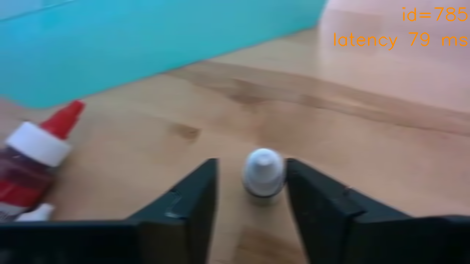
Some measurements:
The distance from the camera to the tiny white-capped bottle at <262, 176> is 4.2 inches.
